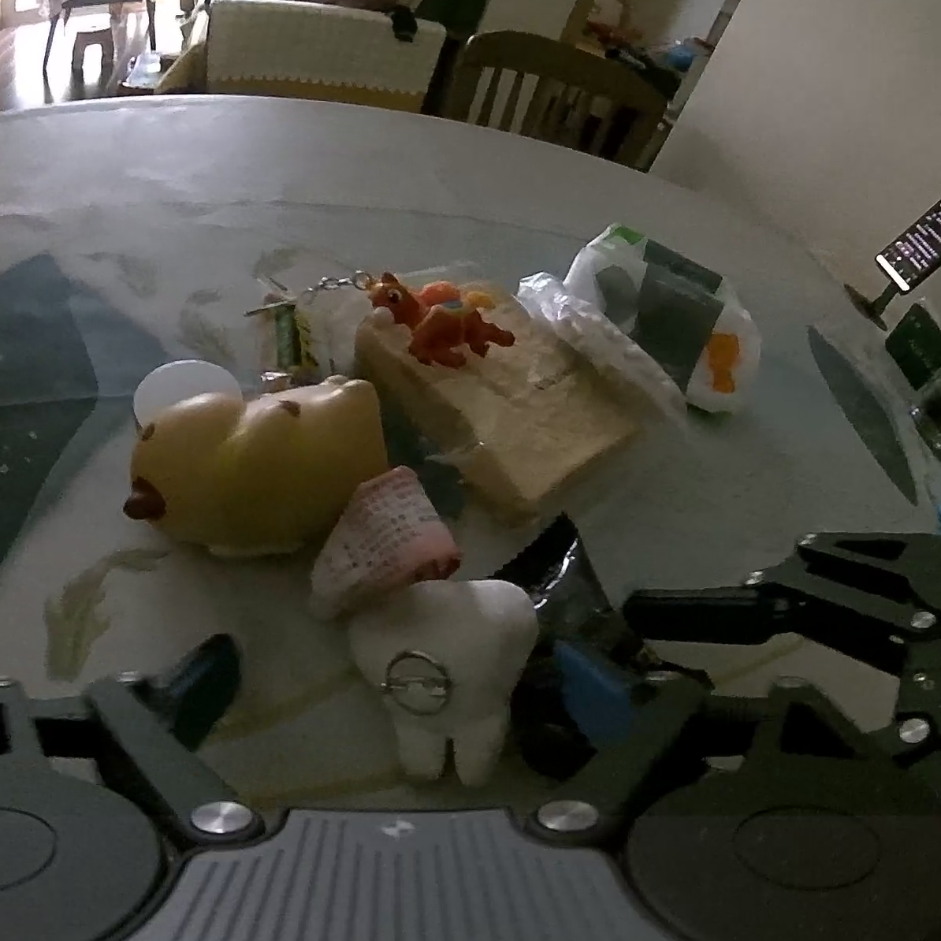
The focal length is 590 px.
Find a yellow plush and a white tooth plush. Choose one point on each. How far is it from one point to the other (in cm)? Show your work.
Yellow plush: at (233, 477), depth ≈ 15.1 cm
White tooth plush: at (478, 630), depth ≈ 14.6 cm
Difference across the image ≈ 7.4 cm
Depth difference = 15.1 − 14.6 = 0.5 cm
Distance = √(difference across the image² + depth difference²) = √(7.4² + 0.5²) = 7.4 cm
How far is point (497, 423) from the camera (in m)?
0.208
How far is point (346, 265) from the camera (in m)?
0.278
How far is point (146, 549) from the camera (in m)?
0.175
